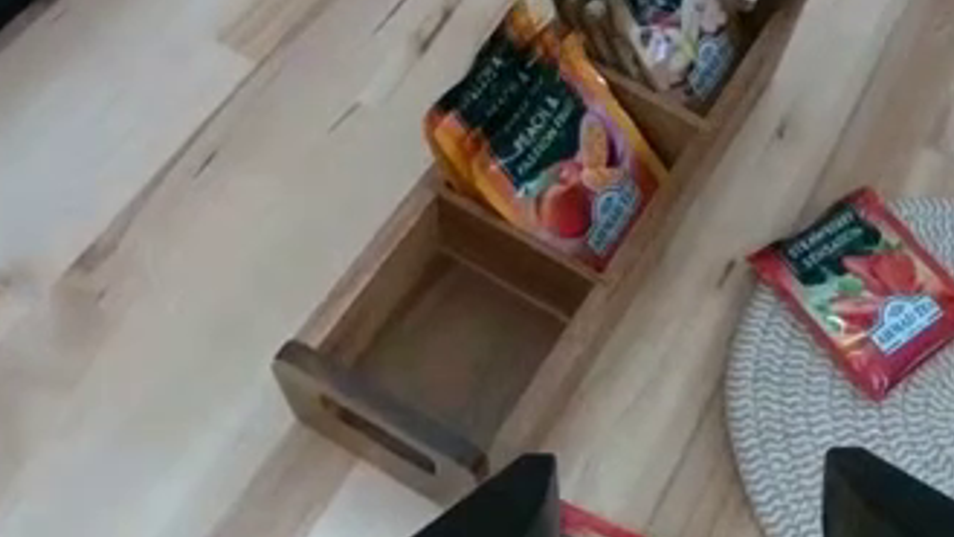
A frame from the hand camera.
For this image, determine the depth of the wooden tray.
0.339 m.
How wide does the red sachet at (874, 294) measure?
0.068 m.
